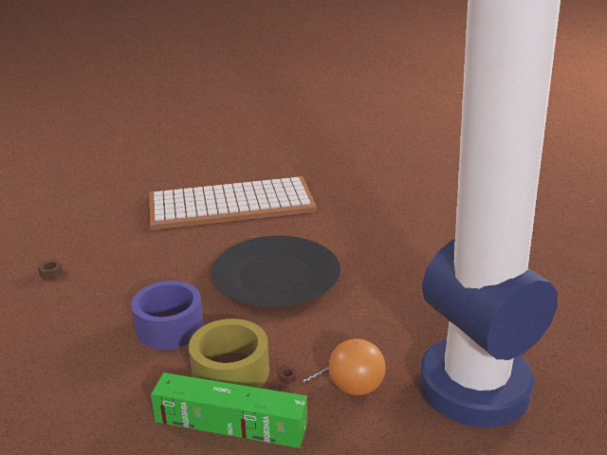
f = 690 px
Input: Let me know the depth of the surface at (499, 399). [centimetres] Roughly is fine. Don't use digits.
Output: eighty-one centimetres
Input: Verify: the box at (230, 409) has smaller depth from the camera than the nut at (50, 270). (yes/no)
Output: yes
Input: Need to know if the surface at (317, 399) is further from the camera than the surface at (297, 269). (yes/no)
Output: no
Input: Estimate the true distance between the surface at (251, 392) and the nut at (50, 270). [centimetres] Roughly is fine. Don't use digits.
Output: forty-six centimetres
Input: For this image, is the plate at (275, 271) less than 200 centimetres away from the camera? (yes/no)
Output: yes
